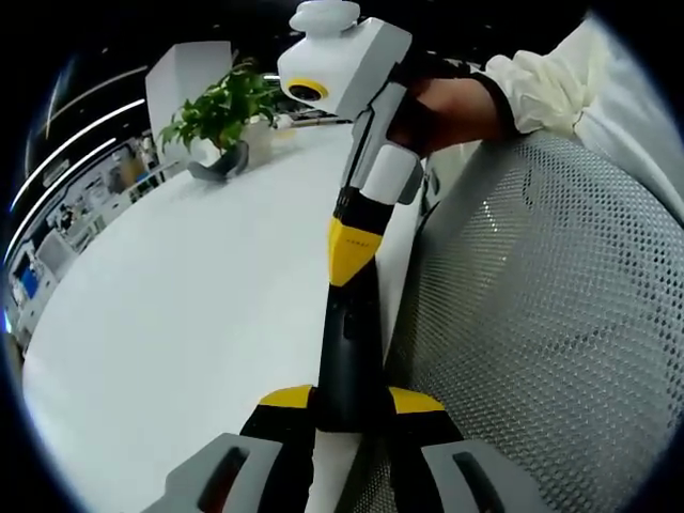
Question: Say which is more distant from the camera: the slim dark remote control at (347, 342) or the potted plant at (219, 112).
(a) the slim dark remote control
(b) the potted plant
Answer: b

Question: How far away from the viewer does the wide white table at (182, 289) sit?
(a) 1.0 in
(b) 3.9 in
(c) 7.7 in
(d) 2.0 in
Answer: c

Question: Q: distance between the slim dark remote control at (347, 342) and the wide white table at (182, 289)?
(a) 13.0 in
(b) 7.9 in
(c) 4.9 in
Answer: b

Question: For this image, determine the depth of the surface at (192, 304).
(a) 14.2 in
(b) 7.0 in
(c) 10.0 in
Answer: b

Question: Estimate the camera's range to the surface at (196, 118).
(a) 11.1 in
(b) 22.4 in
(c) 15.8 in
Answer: c

